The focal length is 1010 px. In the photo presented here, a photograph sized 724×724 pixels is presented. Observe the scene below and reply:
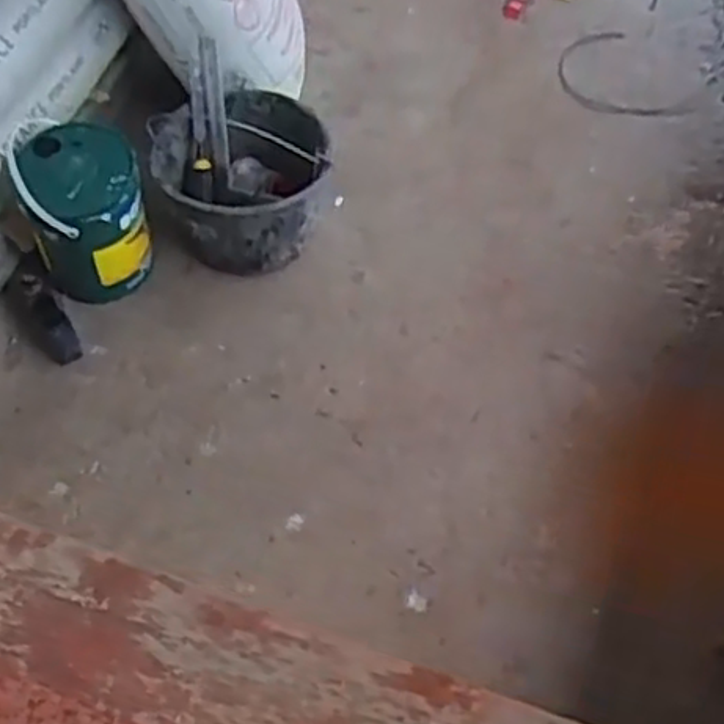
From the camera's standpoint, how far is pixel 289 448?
1431 millimetres

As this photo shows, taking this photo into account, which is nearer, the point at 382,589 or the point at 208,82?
the point at 382,589

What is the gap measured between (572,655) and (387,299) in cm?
58.4

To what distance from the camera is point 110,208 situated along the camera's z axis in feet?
4.549

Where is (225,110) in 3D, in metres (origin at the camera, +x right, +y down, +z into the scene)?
(-0.212, -0.387, 1.550)

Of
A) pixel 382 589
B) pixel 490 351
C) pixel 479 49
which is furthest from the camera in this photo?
pixel 479 49

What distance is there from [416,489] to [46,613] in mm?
755

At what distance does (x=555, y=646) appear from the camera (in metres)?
1.324

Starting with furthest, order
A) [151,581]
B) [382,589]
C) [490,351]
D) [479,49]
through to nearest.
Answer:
[479,49]
[490,351]
[382,589]
[151,581]

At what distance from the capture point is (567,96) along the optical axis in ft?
5.933

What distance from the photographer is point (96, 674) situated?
704 mm

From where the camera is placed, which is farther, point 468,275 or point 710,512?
point 468,275

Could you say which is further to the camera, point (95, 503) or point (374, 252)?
point (374, 252)

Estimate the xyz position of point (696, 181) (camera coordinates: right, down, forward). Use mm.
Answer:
(557, -301, 1713)

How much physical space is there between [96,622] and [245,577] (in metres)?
0.602

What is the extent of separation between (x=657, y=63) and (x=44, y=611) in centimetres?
155.2

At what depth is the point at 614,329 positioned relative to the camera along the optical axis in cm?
151.9

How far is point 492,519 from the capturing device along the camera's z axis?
4.586 ft

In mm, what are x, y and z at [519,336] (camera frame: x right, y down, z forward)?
(234, -37, 1523)

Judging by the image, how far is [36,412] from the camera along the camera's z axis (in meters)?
1.454

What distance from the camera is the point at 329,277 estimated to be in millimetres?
1572

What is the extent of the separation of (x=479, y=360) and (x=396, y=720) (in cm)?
86.8

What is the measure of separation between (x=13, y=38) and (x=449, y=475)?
854 millimetres
